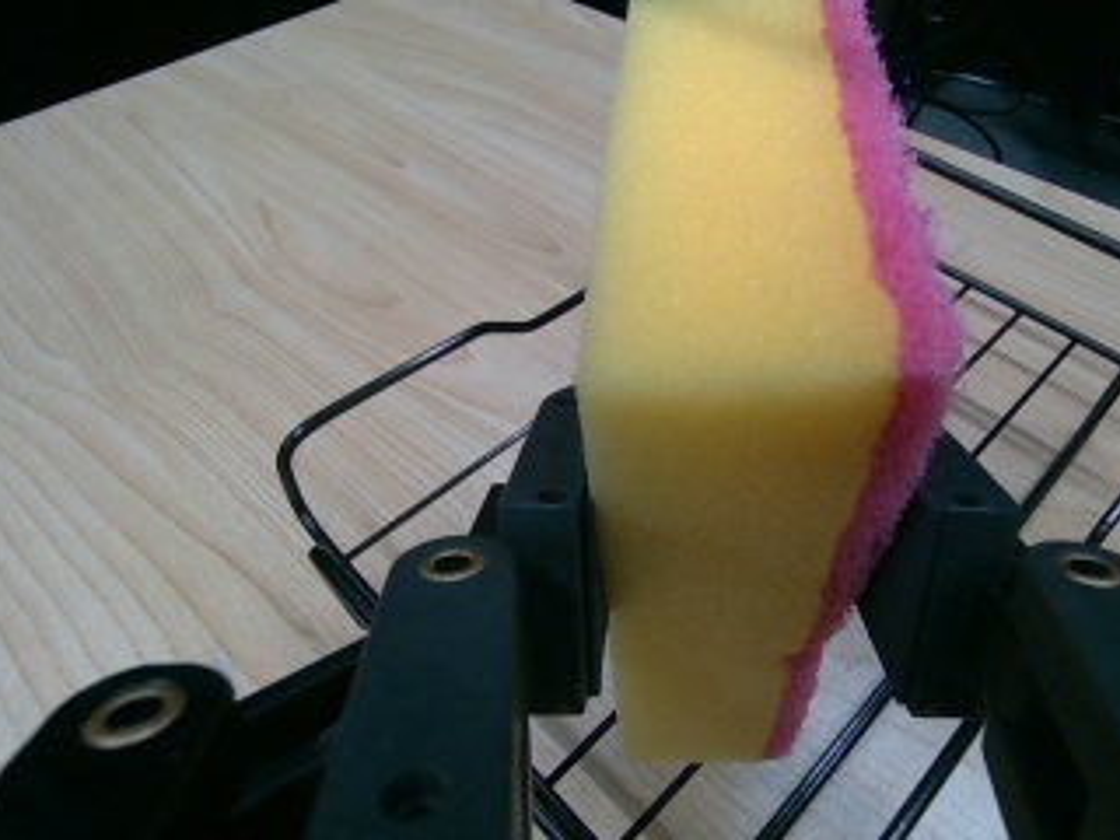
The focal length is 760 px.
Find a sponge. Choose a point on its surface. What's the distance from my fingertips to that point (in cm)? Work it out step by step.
Where the fingertips would meet: at (723, 464), depth ≈ 11.2 cm
Sponge: at (764, 369), depth ≈ 6.3 cm
Ahead = object depth − fingertip depth = 6.3 − 11.2 = -4.9 cm
Right of the fingertips ≈ 0.0 cm
Down from the fingertips ≈ -1.1 cm
Distance = √(ahead² + right² + down²) = √((-4.9)² + 0.0² + (-1.1)²) = 5.0 cm
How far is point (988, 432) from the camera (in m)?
0.245
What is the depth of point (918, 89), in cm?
164.3
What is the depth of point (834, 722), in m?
0.185
